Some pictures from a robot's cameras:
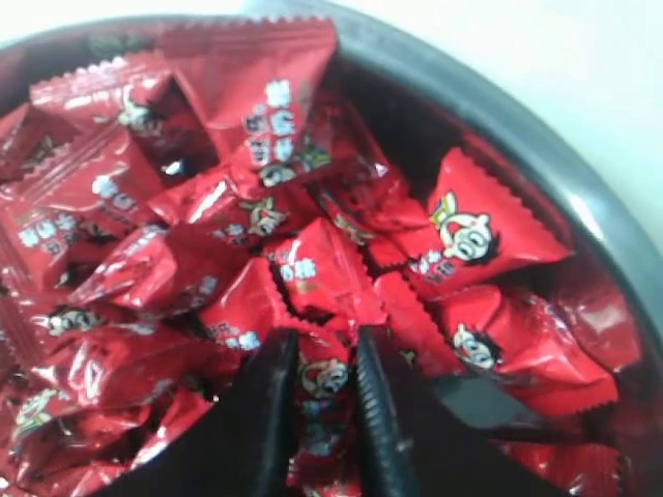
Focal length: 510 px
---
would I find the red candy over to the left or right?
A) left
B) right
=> B)
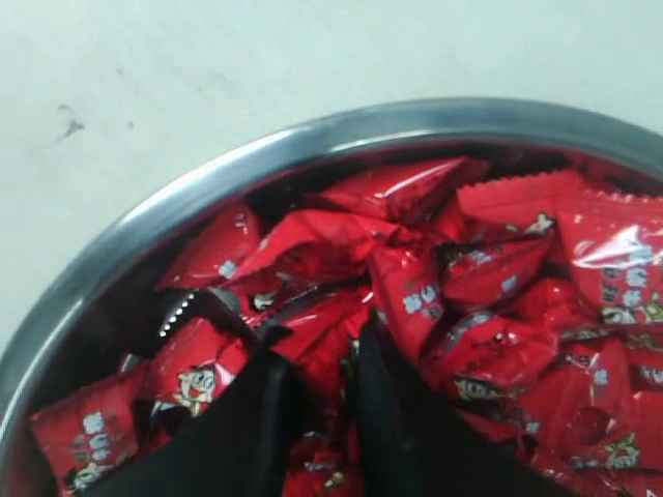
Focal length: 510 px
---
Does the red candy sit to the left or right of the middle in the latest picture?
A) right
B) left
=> B)
